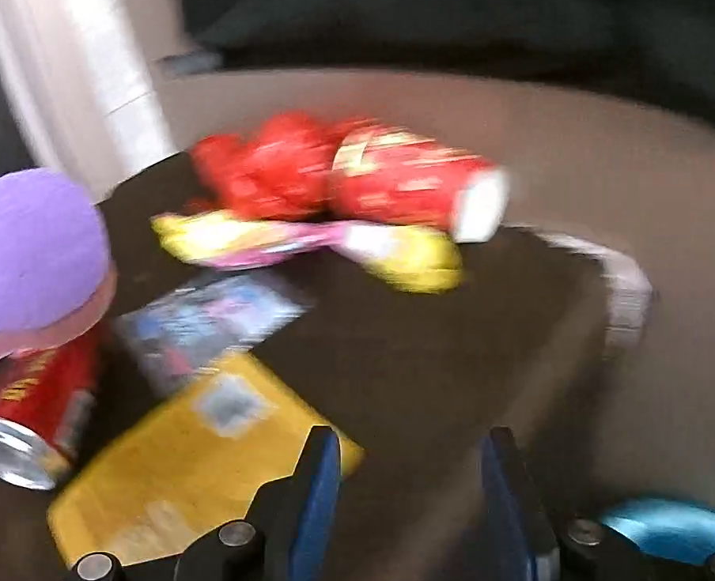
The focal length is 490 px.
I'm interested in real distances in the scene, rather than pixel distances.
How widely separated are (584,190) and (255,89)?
30.3 cm

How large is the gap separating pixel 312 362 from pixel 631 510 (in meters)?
0.299

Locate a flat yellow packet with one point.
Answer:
[199, 460]

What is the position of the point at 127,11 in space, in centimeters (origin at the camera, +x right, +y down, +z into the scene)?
(-28.8, -33.8, 47.7)

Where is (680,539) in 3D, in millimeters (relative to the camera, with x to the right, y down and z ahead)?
(270, 212, 309)

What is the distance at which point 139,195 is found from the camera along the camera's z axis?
493 mm

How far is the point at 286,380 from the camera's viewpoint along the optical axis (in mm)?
241

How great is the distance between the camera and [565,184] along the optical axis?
0.266 meters

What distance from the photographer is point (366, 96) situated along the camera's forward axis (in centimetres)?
33.2

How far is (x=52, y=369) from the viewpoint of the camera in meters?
0.222

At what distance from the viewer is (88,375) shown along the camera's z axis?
0.790 ft

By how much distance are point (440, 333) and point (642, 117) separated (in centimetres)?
15.5

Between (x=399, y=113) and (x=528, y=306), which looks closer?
(x=528, y=306)

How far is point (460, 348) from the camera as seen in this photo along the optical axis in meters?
0.235

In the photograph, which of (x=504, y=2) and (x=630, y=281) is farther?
(x=630, y=281)

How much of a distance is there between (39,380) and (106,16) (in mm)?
480

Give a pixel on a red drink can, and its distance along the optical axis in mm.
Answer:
[37,405], 202 mm

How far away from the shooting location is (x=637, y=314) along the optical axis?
0.906ft

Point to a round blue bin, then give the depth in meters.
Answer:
(690, 539), 0.303 meters

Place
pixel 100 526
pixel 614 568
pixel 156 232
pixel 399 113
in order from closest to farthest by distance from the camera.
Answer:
pixel 614 568
pixel 100 526
pixel 399 113
pixel 156 232
